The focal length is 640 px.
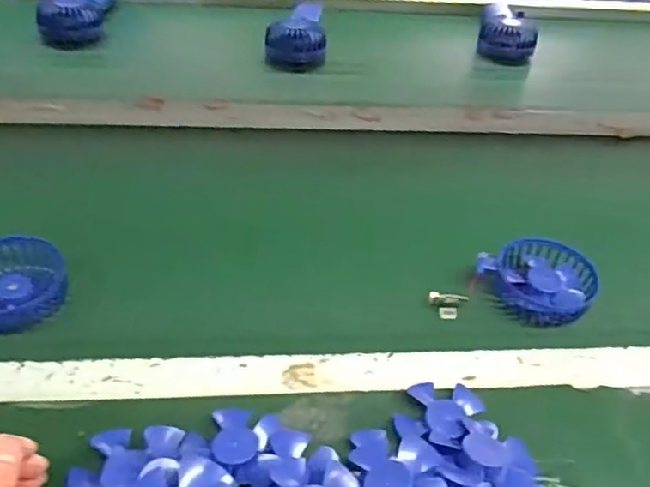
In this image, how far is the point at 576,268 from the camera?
59.3 cm

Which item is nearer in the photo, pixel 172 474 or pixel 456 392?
pixel 172 474

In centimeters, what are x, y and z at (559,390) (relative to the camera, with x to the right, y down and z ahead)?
(18.3, 11.5, 49.6)

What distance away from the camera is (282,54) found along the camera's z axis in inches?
35.25

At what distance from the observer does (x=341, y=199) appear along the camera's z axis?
880 mm

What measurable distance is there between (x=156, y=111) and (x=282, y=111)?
0.15 meters

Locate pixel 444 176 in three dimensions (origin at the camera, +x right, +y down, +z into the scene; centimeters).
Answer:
(16.0, -9.0, 85.8)

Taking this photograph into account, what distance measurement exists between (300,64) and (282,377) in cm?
54.8

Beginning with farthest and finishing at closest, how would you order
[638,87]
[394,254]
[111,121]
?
[638,87] → [394,254] → [111,121]

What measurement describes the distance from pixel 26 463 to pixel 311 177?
1.778ft

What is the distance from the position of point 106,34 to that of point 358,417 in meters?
0.78

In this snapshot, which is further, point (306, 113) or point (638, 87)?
point (638, 87)

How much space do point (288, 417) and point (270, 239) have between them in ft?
1.46

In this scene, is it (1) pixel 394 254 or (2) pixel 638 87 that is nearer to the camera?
(1) pixel 394 254

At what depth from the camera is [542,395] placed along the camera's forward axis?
0.49 metres

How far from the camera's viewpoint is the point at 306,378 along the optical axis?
1.620 feet

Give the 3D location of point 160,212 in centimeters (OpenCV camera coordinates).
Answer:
(-20.9, -4.0, 82.2)

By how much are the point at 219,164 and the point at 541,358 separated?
484 mm

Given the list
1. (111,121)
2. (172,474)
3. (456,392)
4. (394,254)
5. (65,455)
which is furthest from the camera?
(394,254)

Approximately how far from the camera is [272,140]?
829 mm

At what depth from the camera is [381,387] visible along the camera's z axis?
0.49 meters

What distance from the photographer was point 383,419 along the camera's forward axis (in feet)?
1.52

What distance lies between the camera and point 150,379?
489 millimetres
